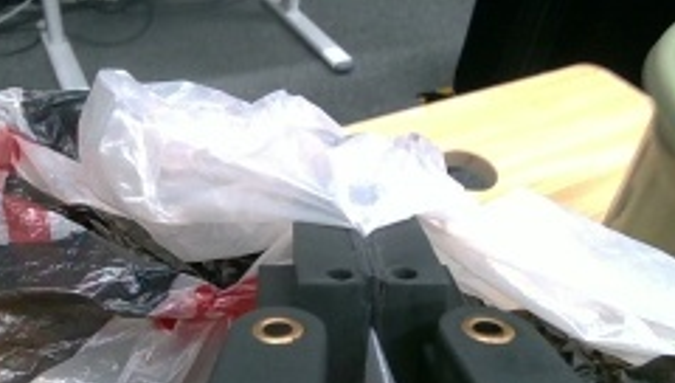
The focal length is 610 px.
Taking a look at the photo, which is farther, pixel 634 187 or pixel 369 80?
pixel 369 80

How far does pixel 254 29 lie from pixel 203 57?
0.772ft

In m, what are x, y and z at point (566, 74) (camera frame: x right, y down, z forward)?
(0.227, -0.116, 0.632)

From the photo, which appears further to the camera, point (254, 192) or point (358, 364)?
point (254, 192)

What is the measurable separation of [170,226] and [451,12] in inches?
86.50

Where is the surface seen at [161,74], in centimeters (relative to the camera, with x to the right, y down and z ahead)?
(-48.3, -31.9, 164.0)

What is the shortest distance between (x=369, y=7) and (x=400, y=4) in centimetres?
12.1

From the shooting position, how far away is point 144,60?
5.513ft

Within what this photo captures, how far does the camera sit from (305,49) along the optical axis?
1.853 meters

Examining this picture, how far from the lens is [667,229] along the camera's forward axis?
23.6cm

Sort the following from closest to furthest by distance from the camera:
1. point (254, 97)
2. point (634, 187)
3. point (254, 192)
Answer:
point (254, 192), point (634, 187), point (254, 97)

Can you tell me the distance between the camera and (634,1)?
4.628 feet

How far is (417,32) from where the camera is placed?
2.039 m

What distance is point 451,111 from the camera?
548 mm

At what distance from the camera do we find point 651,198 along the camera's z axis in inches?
9.81

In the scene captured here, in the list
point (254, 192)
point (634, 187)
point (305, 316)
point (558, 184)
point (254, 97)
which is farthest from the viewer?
point (254, 97)

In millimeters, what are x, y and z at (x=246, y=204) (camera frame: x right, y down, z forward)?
(-18, 3, 120)

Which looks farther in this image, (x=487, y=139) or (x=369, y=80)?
(x=369, y=80)

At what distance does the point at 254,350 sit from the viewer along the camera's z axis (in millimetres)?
69

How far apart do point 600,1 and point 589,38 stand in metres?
0.084

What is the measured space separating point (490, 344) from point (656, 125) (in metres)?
0.209

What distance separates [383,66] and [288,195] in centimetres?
177.1

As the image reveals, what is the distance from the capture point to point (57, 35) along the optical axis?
159.0cm
